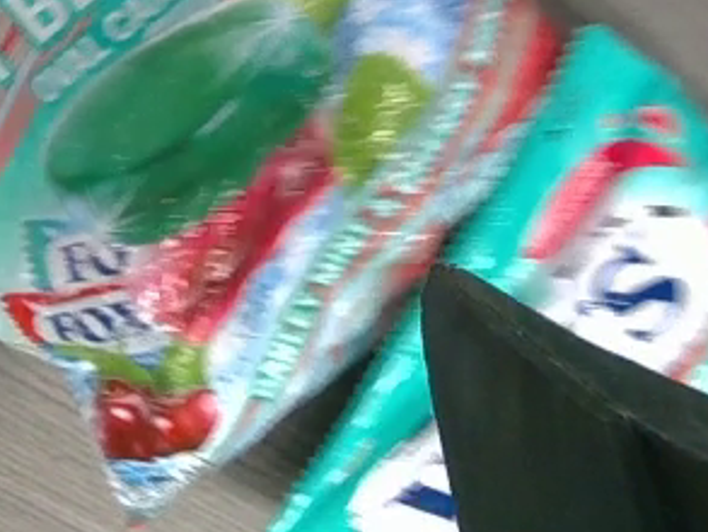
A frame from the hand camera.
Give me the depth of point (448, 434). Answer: I'd estimate 14.2 centimetres.
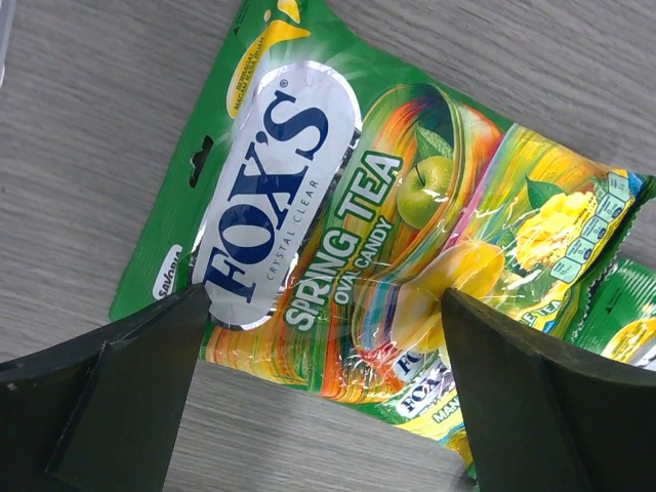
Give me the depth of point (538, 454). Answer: I'd estimate 8.1 centimetres.
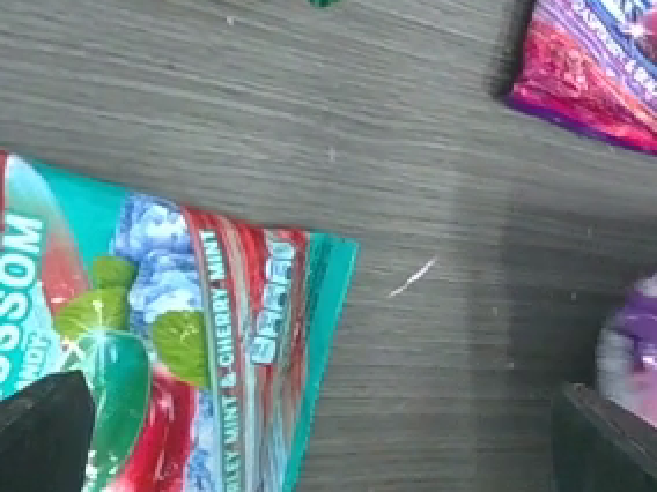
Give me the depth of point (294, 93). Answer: I'd estimate 30.3 centimetres.
